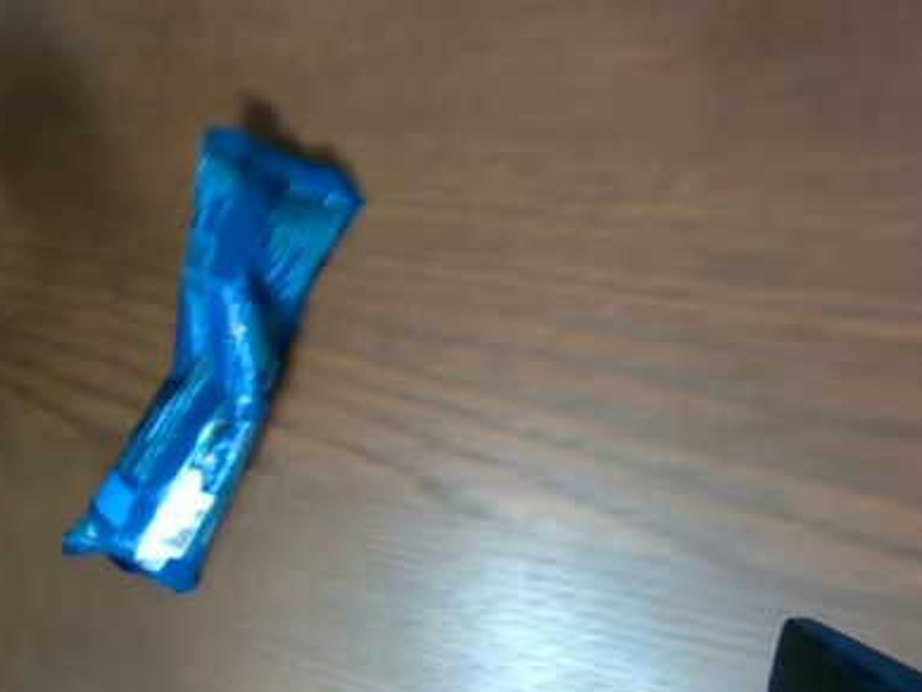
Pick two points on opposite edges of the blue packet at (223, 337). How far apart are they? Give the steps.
Physical span ≈ 17.5 cm
Opposite edges: (141, 573), (287, 156)
Apparent span = √((287 - 141)² + (573 - 156)²) = 442 px
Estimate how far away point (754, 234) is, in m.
0.227
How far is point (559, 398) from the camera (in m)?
0.261
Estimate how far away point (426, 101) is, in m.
0.263
